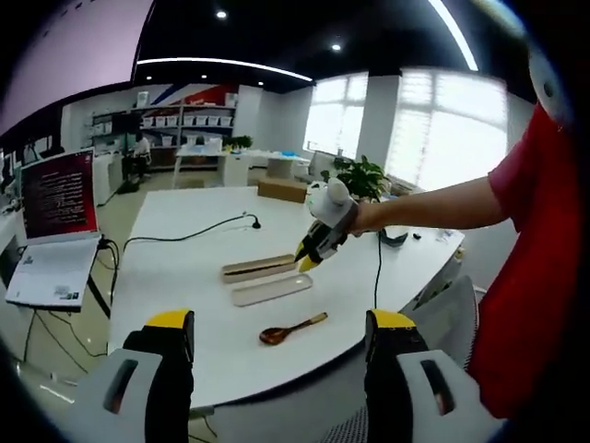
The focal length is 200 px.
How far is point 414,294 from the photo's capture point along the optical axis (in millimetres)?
541

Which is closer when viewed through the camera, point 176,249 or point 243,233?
point 176,249

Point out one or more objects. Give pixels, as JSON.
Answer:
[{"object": "laptop", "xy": [55, 231]}]

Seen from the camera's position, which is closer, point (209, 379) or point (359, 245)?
point (209, 379)

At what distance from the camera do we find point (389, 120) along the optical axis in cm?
263.9

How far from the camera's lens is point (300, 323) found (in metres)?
0.418

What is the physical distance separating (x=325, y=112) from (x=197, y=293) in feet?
15.665

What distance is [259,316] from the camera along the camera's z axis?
42.2 centimetres

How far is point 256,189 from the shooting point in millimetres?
1331

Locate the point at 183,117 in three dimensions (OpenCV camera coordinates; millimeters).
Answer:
(-3072, -3124, 4520)

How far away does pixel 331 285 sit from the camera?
0.559 m

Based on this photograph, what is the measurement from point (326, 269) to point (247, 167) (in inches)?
116.95

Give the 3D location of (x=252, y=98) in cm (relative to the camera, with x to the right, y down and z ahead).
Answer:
(-113.4, -392.8, 512.5)

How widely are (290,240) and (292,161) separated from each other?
3180mm

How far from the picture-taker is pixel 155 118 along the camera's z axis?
13.679ft

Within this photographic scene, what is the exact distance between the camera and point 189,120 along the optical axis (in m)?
4.614

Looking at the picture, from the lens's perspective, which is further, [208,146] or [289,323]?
[208,146]

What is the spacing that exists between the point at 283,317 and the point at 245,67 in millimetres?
6158
